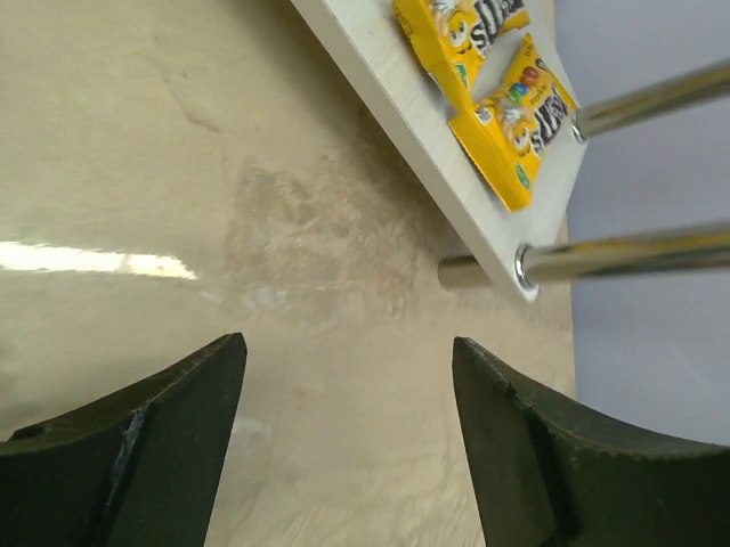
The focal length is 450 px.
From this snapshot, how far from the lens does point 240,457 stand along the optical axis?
0.216 meters

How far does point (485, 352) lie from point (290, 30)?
223 mm

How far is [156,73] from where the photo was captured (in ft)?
0.667

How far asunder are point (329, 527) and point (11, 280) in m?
0.196

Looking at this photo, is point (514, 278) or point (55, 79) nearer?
point (55, 79)

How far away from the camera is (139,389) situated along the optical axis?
98mm

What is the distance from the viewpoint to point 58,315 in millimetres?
171

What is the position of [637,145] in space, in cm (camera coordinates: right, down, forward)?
(29.6, -14.8, 49.3)

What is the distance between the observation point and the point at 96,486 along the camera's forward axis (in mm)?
68

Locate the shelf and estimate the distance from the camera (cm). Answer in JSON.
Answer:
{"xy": [502, 244], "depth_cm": 27.0}

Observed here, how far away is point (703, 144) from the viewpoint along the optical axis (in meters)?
0.447

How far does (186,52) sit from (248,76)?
3.2 cm

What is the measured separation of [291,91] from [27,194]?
142mm

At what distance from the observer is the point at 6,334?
0.160m

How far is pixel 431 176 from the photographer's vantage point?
0.785 feet

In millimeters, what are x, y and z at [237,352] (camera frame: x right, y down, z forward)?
(-43, 24, 142)

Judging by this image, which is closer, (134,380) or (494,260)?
(134,380)

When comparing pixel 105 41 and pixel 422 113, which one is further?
pixel 422 113
